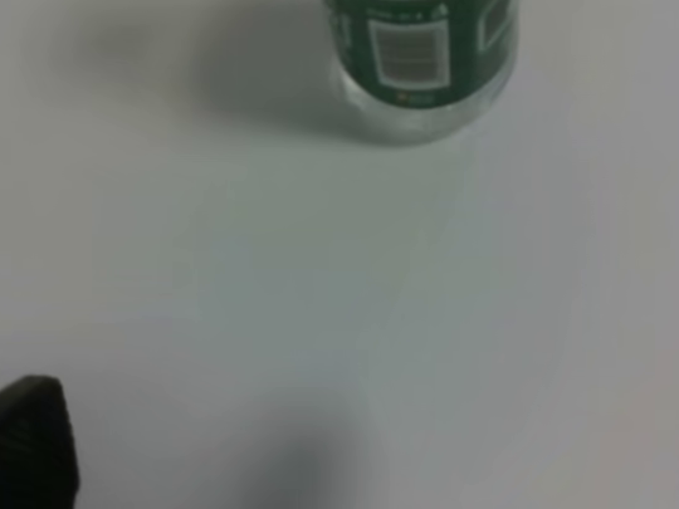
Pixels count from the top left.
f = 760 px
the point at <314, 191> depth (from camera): 21.4 cm.
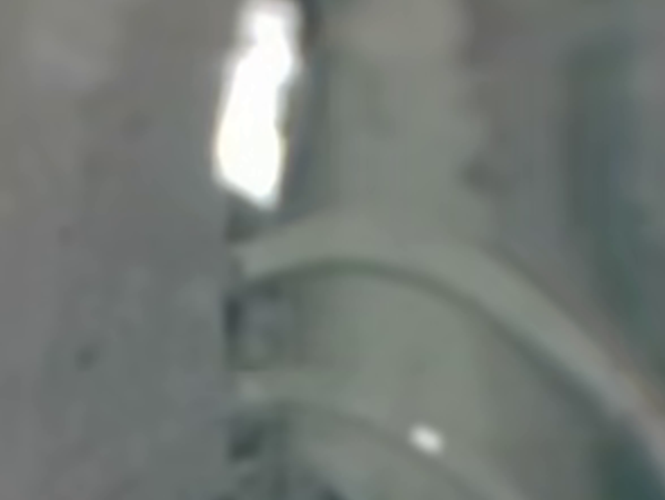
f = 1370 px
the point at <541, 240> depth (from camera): 27.5 cm.
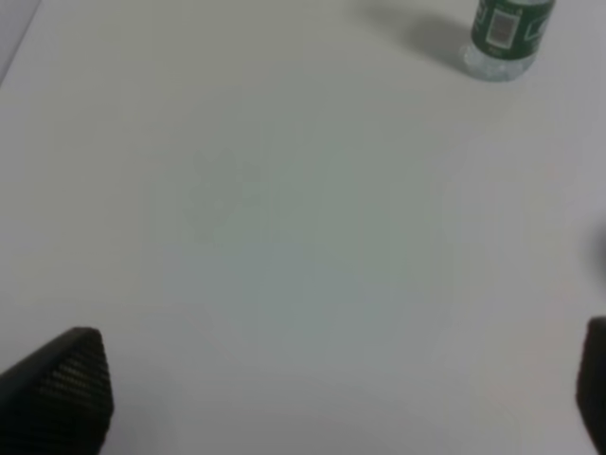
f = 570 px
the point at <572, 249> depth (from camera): 37.3 cm.
